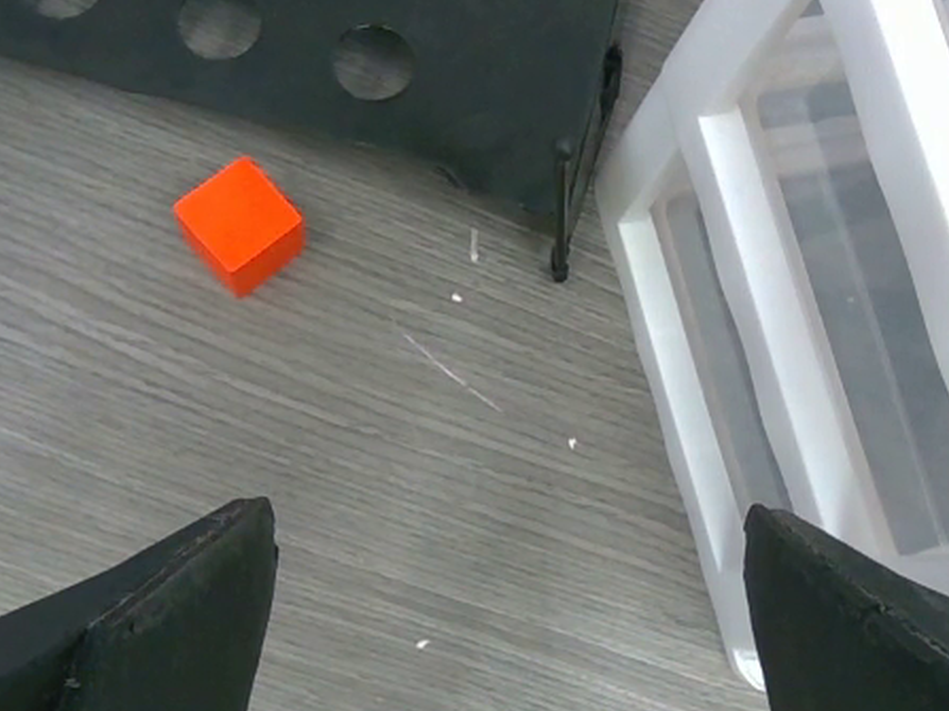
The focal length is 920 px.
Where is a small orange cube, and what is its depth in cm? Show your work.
Location: (238, 215)
Endpoints: (206, 183), (277, 267)
Apparent span = √((277 - 206)² + (267 - 183)²) = 110 px
True span ≈ 2.8 cm
Depth = focal length · true span / apparent span = 920 · 2.8 / 110 = 23.4 cm
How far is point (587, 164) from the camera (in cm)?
28.8
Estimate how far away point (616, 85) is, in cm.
29.4
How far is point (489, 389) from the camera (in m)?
0.272
